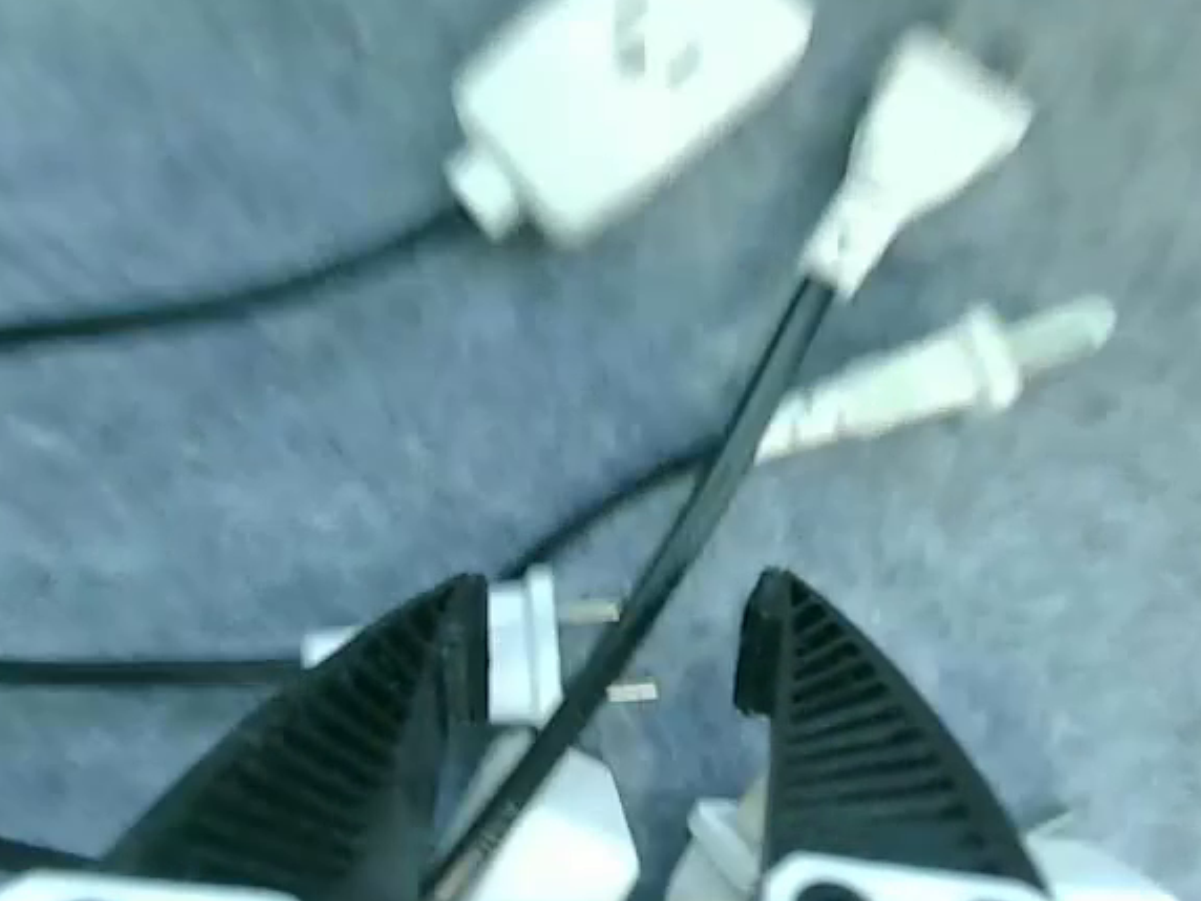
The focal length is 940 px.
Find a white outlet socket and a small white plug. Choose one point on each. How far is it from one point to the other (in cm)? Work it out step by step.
White outlet socket: pixel (668, 34), depth: about 14.3 cm
Small white plug: pixel (943, 118), depth: about 15.4 cm
Difference in the image plane: about 4.6 cm
Depth difference = 15.4 - 14.3 = 1.1 cm
Total distance = sqrt(difference in the image plane^2 + depth difference^2) = sqrt(4.6^2 + 1.1^2) = 4.7 cm
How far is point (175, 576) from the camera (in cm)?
16.4
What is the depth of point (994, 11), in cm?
16.1
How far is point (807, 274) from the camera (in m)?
0.160
